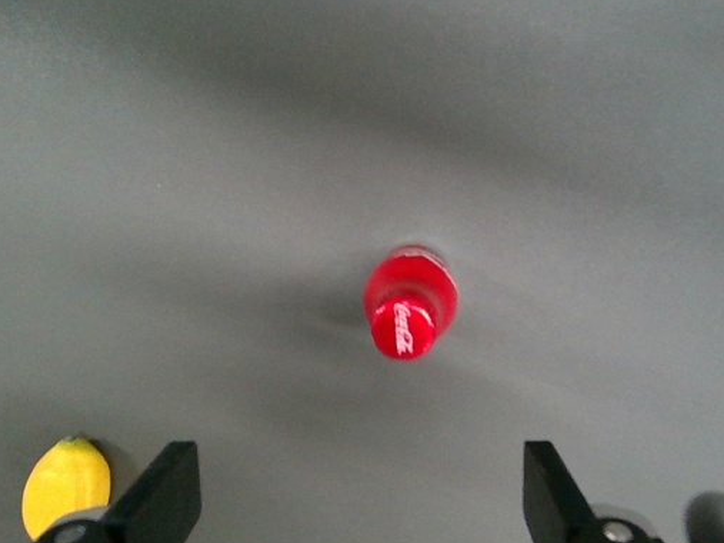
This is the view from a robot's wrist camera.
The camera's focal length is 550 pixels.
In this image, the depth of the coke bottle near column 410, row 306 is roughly 222mm.
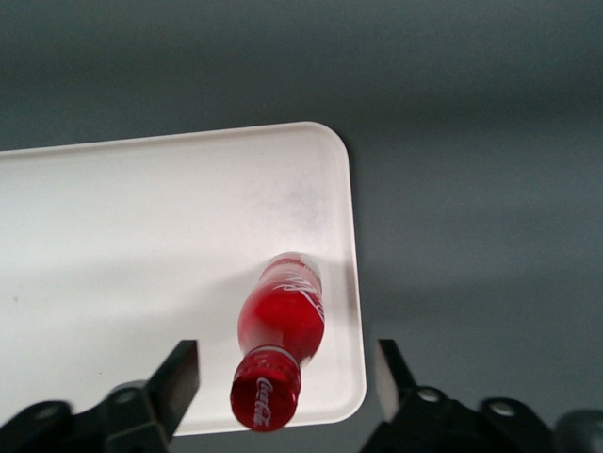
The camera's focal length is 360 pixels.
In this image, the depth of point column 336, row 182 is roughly 311mm.
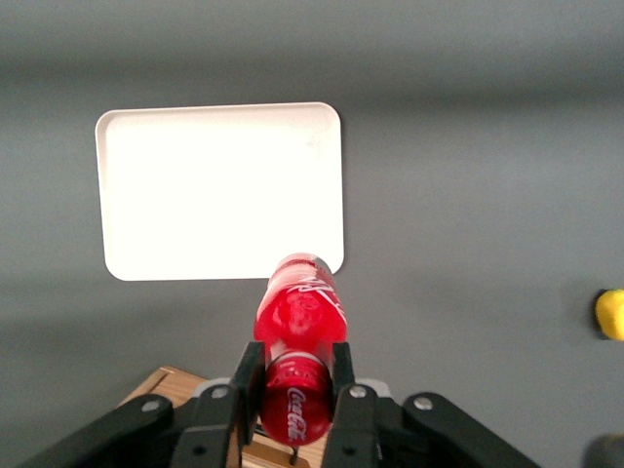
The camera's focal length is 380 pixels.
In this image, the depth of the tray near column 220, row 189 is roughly 580mm.
